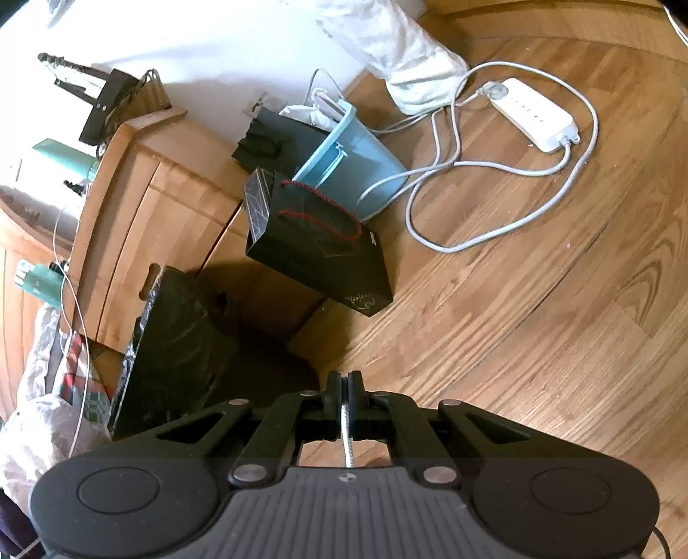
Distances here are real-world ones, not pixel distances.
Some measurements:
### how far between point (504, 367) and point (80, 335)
0.806 meters

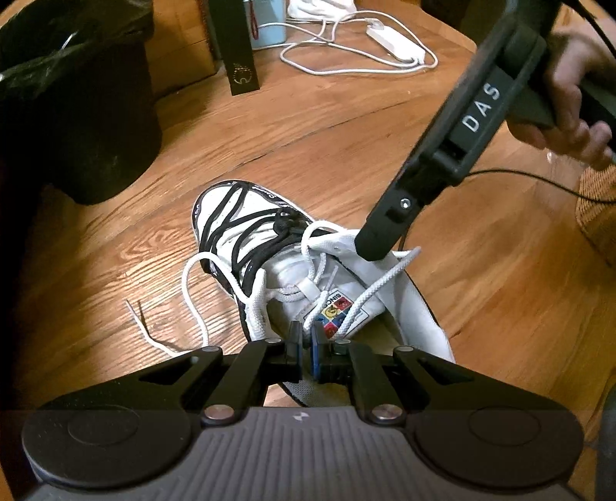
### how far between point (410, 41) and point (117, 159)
0.683 meters

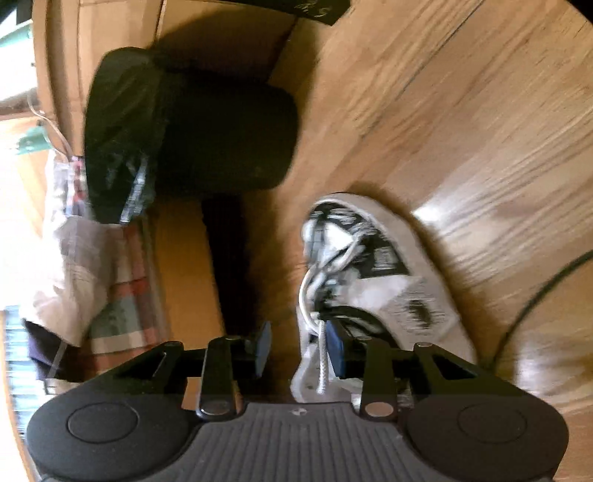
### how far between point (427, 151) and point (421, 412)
0.223 meters

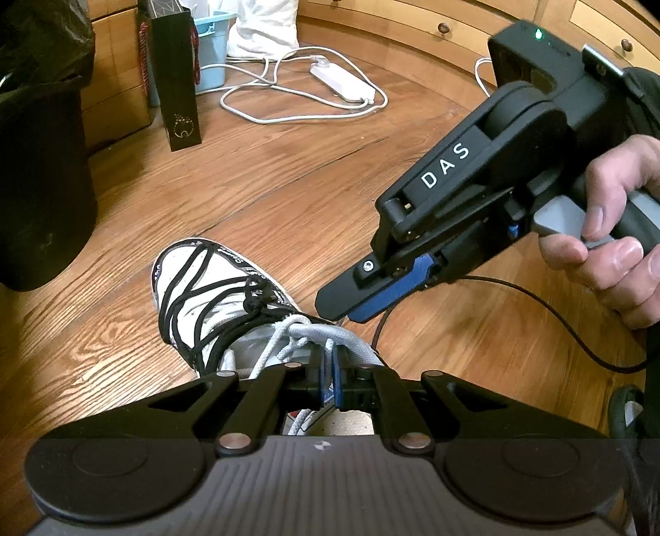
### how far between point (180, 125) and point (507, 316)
0.517 meters

